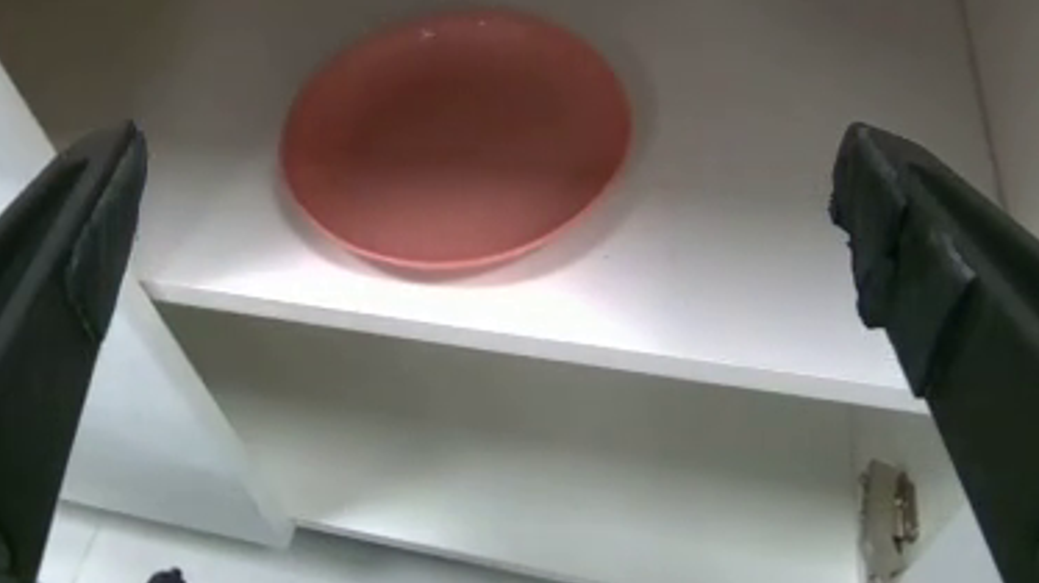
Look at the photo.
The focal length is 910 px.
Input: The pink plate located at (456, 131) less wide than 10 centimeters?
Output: No.
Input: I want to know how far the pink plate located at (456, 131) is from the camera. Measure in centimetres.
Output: 42.3
